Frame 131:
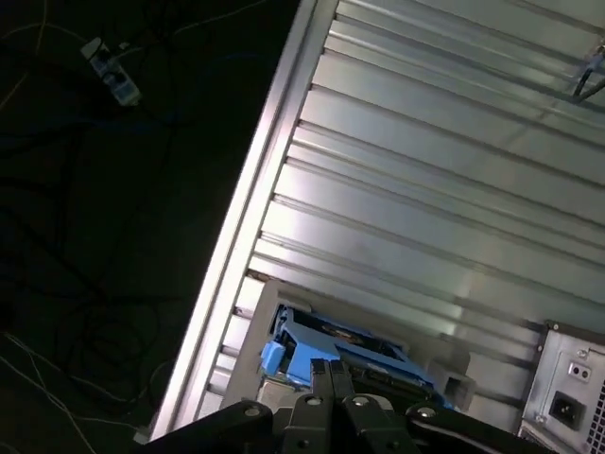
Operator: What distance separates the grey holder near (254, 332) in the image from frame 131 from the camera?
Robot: Around 363 mm.
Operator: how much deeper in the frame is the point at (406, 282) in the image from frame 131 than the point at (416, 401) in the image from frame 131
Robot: Close to 159 mm.
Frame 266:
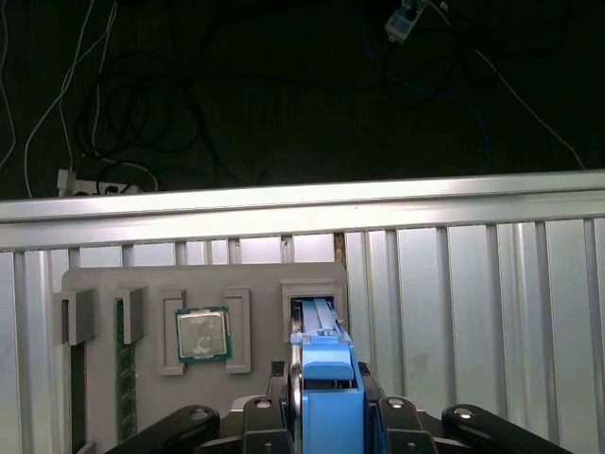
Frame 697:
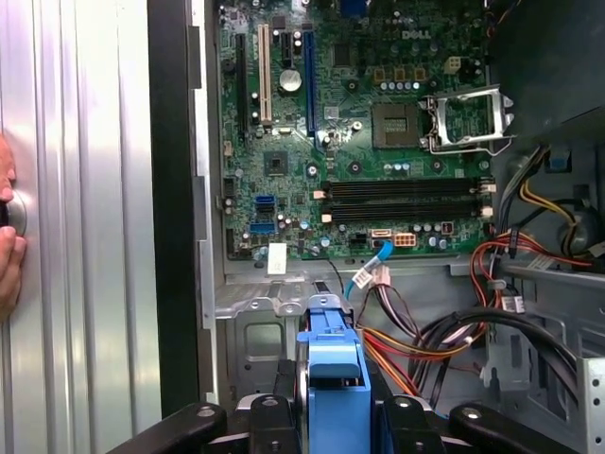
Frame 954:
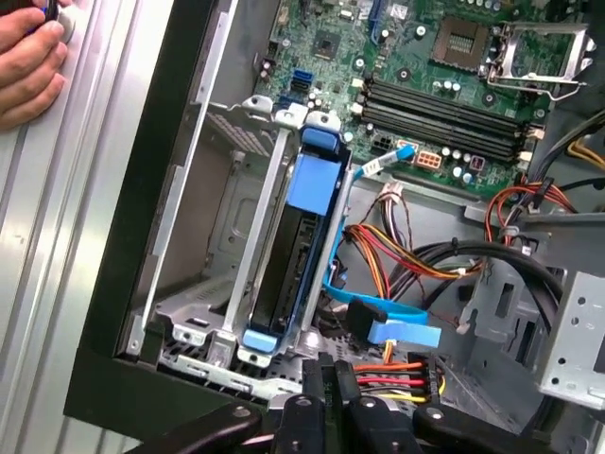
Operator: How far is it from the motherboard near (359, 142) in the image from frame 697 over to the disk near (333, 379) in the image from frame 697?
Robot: Estimated: 265 mm.
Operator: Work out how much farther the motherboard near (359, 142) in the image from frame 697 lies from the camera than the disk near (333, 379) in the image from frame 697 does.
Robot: It's 225 mm farther away.
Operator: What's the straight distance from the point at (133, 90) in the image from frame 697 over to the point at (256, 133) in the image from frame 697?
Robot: About 132 mm apart.
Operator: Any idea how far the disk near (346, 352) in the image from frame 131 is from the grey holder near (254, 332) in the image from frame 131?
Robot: Straight line: 144 mm.
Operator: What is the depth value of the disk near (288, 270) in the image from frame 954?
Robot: It's roughly 195 mm from the lens.
